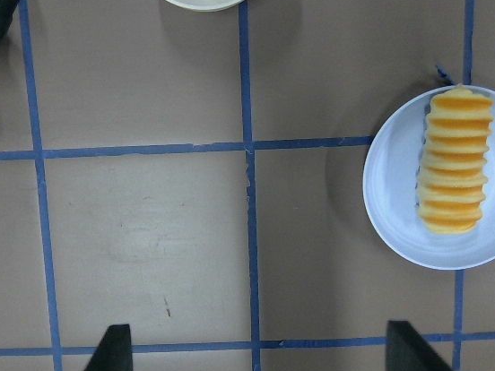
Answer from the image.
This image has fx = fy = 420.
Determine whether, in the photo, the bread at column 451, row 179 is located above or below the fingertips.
Above

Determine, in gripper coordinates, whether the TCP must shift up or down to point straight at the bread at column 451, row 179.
Up

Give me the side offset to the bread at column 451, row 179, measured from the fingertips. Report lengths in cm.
Right by 22.0 centimeters

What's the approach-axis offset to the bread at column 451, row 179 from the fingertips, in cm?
27.5 centimeters

